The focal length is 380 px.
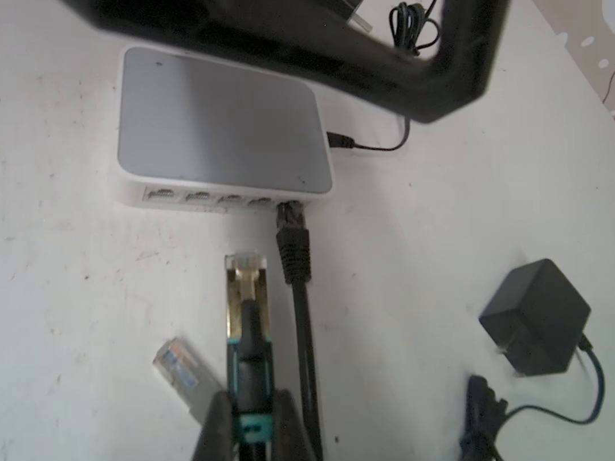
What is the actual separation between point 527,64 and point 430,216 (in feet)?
0.839

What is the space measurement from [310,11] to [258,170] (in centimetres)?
10.7

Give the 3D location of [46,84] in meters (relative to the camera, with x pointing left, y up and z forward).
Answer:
(0.120, 0.063, 0.156)

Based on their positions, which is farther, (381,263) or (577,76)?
(577,76)

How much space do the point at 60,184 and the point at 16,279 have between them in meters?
0.039

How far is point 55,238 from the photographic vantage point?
5.42 inches

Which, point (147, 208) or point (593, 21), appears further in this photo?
point (593, 21)

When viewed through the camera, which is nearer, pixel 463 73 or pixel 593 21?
pixel 463 73

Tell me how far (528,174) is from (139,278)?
29.6 cm

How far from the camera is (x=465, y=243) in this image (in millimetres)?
254

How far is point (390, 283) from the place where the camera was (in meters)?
0.213

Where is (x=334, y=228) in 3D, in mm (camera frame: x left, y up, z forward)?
(-13, 2, 208)

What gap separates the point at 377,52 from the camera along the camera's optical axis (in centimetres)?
7.3

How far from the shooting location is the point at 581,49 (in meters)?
0.491

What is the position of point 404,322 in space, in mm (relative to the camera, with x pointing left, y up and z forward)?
(-46, -42, 208)

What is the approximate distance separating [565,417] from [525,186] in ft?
0.480

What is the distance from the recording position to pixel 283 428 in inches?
3.24

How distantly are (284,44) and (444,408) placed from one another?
189 mm

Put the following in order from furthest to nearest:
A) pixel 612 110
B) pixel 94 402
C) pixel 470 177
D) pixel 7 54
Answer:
pixel 612 110 > pixel 470 177 > pixel 7 54 > pixel 94 402

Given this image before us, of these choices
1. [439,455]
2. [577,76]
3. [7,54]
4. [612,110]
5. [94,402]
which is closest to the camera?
[94,402]

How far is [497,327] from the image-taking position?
227mm

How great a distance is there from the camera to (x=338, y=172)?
22.4 cm

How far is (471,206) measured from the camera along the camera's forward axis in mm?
271
